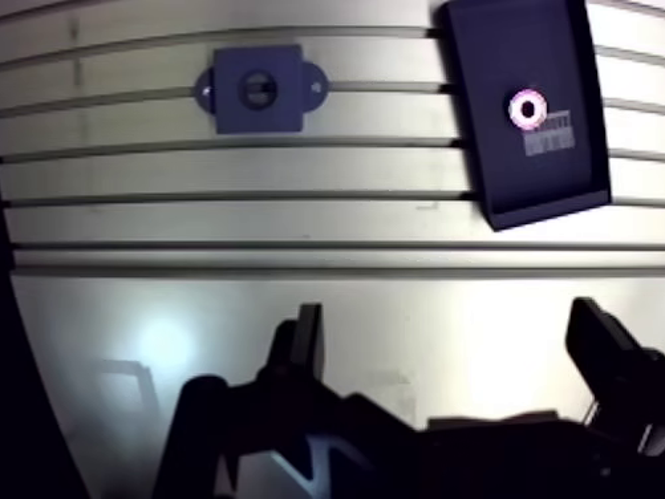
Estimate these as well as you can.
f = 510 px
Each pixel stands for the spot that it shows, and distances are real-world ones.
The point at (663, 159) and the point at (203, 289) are 49 cm apart.
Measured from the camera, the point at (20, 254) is 51 cm away.
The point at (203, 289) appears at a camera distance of 50 cm.
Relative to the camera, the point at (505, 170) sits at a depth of 45 cm.
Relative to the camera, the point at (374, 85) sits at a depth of 44 cm.
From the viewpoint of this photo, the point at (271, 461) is 60 cm away.
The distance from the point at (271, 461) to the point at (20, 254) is 39 cm.
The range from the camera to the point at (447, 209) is 47 cm.
